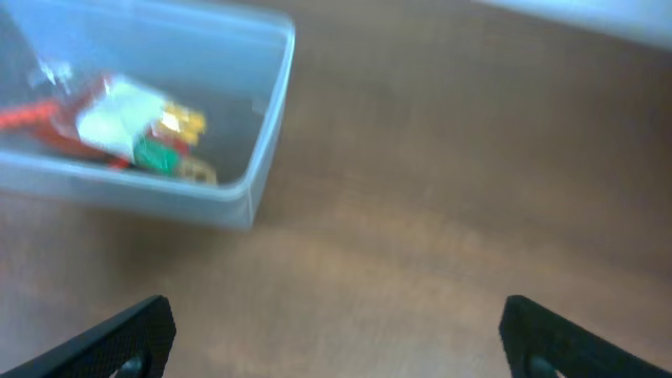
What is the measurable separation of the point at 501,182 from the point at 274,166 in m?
0.235

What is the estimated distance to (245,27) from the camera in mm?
325

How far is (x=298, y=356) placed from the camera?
270 mm

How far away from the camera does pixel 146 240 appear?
29.8 cm

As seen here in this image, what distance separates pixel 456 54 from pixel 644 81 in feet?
0.824

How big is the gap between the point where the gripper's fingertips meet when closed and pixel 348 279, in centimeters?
20.9

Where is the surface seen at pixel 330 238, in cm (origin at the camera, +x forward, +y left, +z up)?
(31.3, 0.2, -4.7)

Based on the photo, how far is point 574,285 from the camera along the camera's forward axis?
1.032ft

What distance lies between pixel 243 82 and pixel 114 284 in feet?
0.769

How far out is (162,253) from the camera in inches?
11.58

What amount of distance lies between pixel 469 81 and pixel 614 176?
190 mm

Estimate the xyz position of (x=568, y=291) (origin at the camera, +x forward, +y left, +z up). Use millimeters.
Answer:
(312, -218, -96)

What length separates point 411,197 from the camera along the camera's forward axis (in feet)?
1.106

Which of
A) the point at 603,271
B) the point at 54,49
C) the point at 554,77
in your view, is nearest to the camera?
the point at 603,271

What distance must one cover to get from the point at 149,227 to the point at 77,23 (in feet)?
0.767

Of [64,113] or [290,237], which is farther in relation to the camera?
[64,113]

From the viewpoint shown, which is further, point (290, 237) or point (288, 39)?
point (290, 237)

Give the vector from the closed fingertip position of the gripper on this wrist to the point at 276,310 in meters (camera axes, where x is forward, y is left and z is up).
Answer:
(0.188, 0.047, -0.067)

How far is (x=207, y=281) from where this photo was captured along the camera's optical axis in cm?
28.8

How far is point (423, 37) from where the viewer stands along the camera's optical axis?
436 millimetres

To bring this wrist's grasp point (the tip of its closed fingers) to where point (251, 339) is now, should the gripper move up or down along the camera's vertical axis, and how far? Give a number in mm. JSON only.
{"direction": "down", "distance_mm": 87}

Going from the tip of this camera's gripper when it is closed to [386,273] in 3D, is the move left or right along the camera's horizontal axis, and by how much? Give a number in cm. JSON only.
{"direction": "right", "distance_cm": 4.8}

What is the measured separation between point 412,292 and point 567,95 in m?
0.323

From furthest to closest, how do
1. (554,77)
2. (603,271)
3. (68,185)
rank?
1. (554,77)
2. (603,271)
3. (68,185)

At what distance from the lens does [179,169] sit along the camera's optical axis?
0.323 meters

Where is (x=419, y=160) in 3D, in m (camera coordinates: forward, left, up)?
(0.356, -0.090, 0.029)

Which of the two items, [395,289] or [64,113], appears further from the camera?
[64,113]
